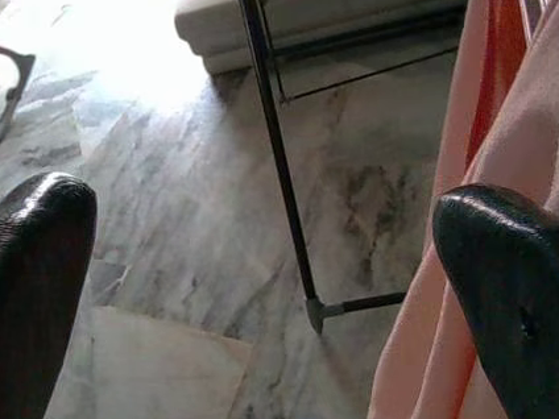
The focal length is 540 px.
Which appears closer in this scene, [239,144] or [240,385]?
[240,385]

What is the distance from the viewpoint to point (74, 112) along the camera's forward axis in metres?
1.37

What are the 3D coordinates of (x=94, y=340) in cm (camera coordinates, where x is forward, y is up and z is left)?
(88.8, -21.9, 30.9)

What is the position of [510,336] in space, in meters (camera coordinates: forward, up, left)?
(0.080, -0.018, -0.033)

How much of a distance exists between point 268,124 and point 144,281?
432 millimetres

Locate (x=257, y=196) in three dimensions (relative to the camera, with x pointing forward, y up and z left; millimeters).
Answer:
(1029, 24, 42)

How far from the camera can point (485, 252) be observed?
86 mm

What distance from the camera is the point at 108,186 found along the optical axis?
3.733 feet

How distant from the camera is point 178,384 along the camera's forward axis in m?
0.81

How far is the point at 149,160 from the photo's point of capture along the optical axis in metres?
1.17

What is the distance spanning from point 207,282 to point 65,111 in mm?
756

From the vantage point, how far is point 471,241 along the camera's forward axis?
9.1 cm

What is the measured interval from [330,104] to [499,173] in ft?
3.52

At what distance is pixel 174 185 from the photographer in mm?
1098

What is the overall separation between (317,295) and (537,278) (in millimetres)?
736

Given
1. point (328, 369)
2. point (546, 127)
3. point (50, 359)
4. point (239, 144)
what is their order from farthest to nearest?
1. point (239, 144)
2. point (328, 369)
3. point (546, 127)
4. point (50, 359)

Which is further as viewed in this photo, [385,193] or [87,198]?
[385,193]

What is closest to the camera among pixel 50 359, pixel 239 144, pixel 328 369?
pixel 50 359

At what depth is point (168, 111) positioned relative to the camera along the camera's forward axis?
128.4 centimetres

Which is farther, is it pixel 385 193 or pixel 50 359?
pixel 385 193

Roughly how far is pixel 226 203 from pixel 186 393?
0.37 m

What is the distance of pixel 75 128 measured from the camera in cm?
131.9

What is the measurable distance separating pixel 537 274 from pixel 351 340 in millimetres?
762
